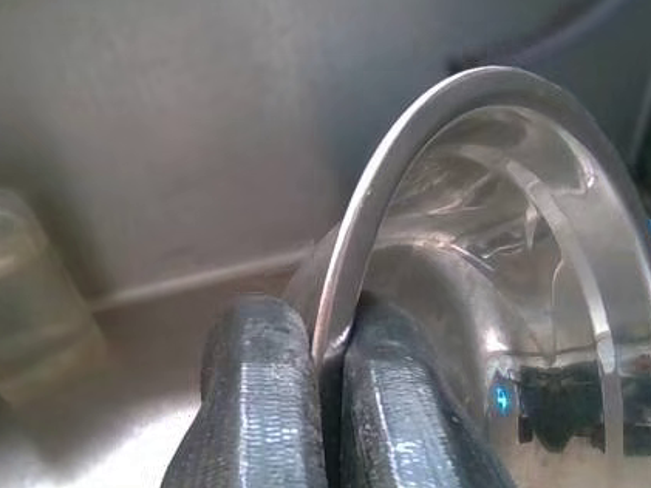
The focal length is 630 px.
The distance between the camera and pixel x=373, y=305 comes out to 8.2cm.
The distance from the camera to pixel x=362, y=309 is 8.1cm.
Out of pixel x=156, y=51 and pixel x=456, y=119, closest to the camera is pixel x=456, y=119.
Comparing pixel x=449, y=258 and pixel x=207, y=227, the more distant object is pixel x=207, y=227.
Pixel x=220, y=243 has a depth from the camera of 40.7cm.
